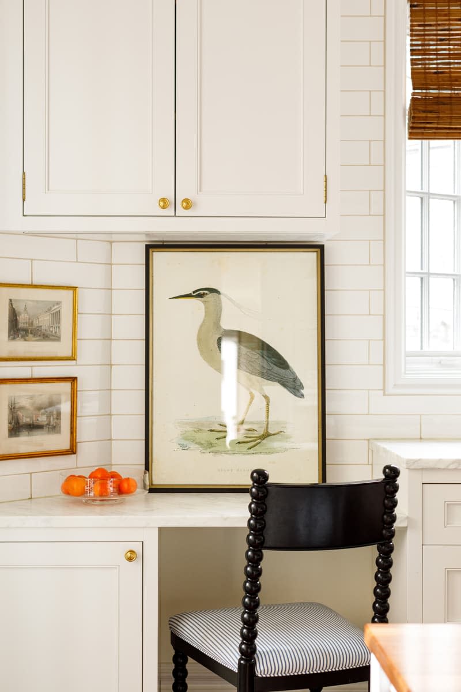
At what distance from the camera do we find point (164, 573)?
2434 millimetres

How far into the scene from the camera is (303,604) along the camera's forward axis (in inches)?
80.7

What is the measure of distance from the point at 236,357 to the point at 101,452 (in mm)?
596

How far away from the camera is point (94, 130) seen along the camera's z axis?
6.64 ft

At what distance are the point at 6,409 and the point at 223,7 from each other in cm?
144

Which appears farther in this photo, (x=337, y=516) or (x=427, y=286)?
(x=427, y=286)

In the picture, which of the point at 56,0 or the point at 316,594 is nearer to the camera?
the point at 56,0

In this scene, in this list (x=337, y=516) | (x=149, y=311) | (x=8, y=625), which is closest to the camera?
(x=337, y=516)

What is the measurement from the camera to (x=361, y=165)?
2455mm

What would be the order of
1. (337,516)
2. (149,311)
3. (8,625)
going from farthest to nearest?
(149,311), (8,625), (337,516)

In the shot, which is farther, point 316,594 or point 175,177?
point 316,594

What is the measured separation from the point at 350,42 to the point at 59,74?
109cm

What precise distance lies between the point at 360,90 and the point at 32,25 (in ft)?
3.83

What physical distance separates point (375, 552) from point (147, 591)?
90 centimetres

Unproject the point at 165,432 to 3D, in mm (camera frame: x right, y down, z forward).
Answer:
(-231, 309, 2354)

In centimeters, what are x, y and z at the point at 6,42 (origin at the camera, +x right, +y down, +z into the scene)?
(-68, -92, 201)

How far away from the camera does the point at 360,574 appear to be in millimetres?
2463

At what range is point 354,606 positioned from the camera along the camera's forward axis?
2.46 meters

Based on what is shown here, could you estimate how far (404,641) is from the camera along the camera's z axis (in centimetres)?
97

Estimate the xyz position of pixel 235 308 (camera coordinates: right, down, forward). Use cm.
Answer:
(2, -13, 238)

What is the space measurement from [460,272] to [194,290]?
1099 mm

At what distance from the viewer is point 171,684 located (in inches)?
95.6

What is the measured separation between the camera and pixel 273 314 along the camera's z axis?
2.38 m
